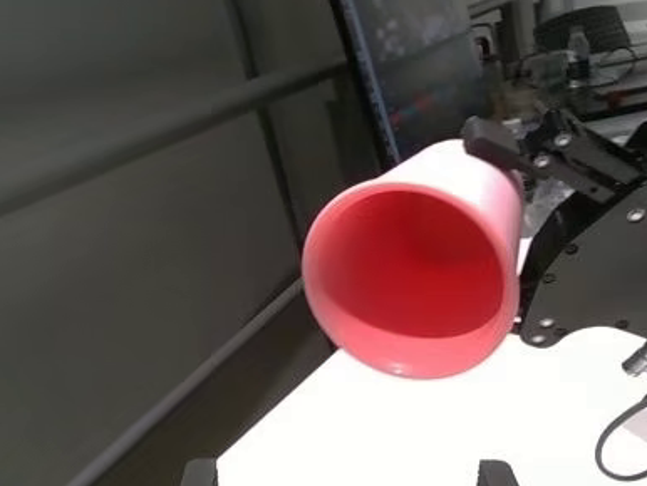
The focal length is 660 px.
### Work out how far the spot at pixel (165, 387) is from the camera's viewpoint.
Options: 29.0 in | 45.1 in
45.1 in

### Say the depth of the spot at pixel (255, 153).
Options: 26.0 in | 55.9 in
55.9 in

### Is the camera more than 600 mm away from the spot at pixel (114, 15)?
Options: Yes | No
Yes

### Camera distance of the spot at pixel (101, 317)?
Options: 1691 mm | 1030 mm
1030 mm

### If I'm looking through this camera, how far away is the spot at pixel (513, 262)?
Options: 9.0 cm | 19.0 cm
19.0 cm

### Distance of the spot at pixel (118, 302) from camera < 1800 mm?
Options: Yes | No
Yes

